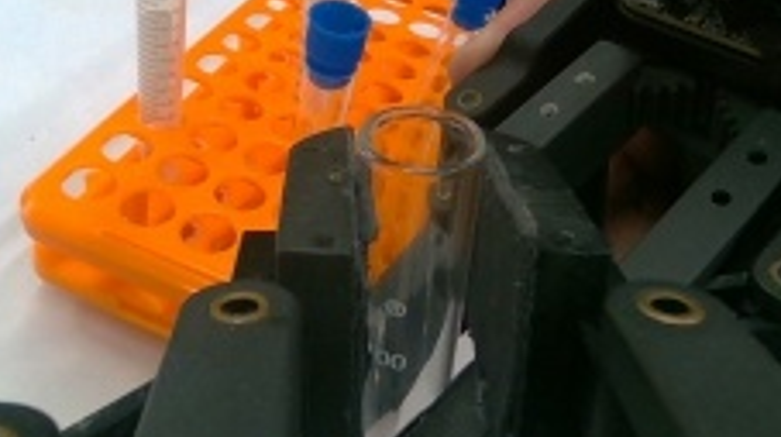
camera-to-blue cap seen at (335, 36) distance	18.8 cm
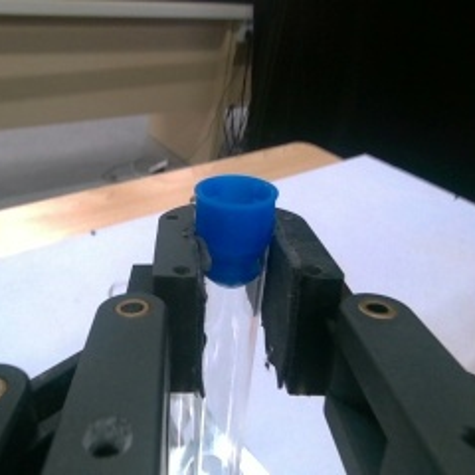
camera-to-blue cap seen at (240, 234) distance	9.2 cm
